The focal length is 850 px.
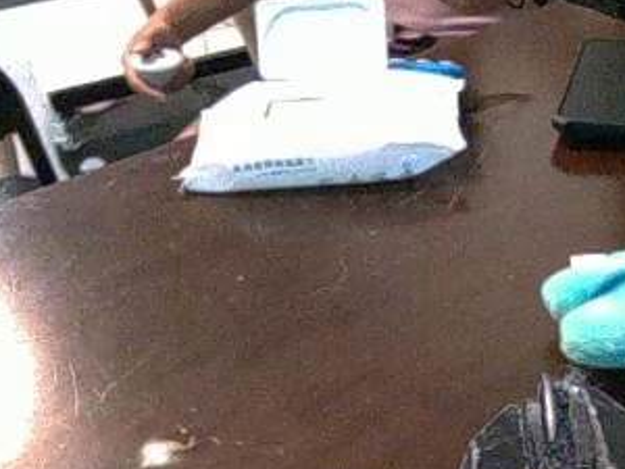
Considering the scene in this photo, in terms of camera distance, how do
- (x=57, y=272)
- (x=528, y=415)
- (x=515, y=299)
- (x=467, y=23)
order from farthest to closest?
(x=467, y=23) → (x=57, y=272) → (x=515, y=299) → (x=528, y=415)

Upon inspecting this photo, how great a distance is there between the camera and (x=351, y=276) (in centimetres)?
43.1

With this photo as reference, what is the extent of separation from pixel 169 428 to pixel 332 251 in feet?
0.454

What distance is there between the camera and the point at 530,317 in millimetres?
379

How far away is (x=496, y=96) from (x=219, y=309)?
269 millimetres

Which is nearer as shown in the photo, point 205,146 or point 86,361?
point 86,361

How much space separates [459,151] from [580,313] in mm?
173

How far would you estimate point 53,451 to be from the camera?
356mm

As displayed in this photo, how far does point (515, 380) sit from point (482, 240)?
0.112m

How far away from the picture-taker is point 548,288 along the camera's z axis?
0.360m

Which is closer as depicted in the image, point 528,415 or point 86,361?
point 528,415

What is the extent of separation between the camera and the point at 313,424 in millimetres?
344

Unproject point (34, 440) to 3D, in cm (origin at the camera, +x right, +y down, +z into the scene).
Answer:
(-11.2, 8.5, 36.2)

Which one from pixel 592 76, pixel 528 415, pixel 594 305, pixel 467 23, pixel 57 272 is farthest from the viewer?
pixel 467 23

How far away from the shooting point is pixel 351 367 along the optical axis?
1.214 feet

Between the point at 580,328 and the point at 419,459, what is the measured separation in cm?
8.4

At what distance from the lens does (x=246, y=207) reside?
50.5cm

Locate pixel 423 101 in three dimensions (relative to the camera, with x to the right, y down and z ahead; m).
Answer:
(0.069, -0.081, 0.522)

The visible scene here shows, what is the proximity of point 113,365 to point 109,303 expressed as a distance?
5.1 centimetres

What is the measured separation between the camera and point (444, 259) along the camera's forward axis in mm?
432

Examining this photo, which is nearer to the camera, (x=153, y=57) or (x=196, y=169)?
(x=196, y=169)

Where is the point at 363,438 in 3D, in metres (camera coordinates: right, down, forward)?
(0.020, 0.081, 0.332)

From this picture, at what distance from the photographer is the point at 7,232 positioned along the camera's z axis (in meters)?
0.516
